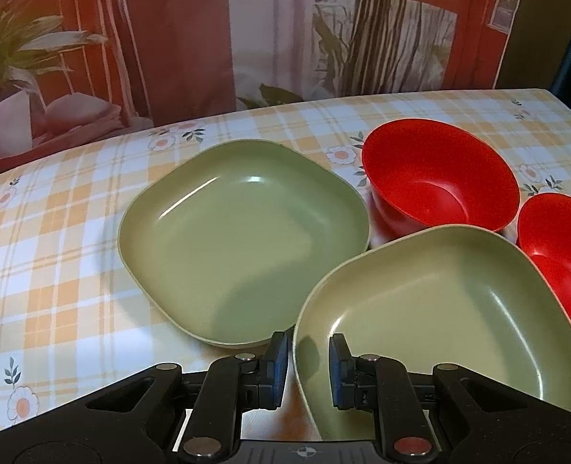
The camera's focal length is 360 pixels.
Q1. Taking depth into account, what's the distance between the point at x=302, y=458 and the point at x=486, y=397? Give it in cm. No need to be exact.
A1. 5 cm

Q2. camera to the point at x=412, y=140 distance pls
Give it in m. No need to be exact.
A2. 0.26 m

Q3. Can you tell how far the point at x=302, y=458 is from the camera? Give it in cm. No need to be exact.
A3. 5 cm

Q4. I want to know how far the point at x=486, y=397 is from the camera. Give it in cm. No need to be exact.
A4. 7 cm

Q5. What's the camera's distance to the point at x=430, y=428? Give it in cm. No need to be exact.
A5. 6 cm

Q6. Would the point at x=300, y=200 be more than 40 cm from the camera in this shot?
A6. No

